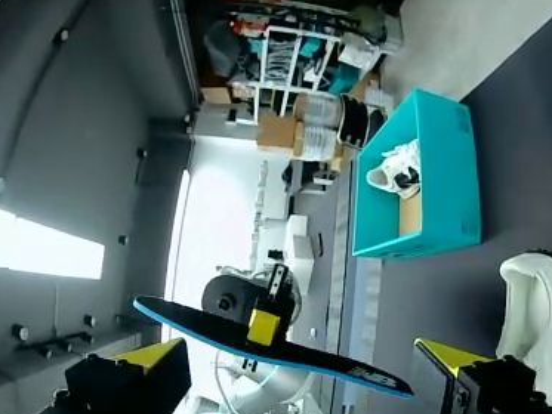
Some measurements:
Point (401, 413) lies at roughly 0.618m from the camera.
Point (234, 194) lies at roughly 4.983m from the camera.
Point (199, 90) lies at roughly 4.921m from the camera.
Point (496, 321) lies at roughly 0.394m from the camera.
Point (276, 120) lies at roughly 2.898m from the camera.
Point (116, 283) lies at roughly 4.332m from the camera.
